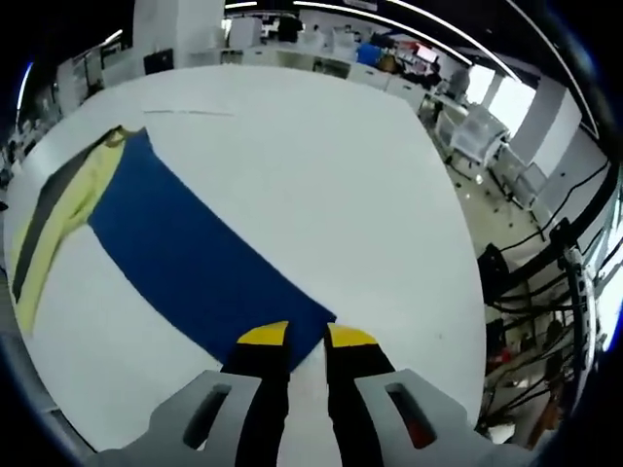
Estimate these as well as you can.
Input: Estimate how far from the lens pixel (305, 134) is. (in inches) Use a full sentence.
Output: The camera is separated from pixel (305, 134) by 12.7 in.
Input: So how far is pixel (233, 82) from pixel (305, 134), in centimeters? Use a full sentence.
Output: Measured point to point, pixel (233, 82) and pixel (305, 134) are 43.5 cm apart.
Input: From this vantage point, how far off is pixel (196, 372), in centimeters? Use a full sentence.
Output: Relative to the camera, pixel (196, 372) sits at a depth of 11.4 cm.
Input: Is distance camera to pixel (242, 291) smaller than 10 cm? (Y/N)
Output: N.
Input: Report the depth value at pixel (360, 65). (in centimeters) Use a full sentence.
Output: From where the picture was taken, pixel (360, 65) is about 146.6 cm away.
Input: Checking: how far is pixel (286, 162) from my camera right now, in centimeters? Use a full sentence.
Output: The estimated depth of pixel (286, 162) from the camera is 26.7 cm.
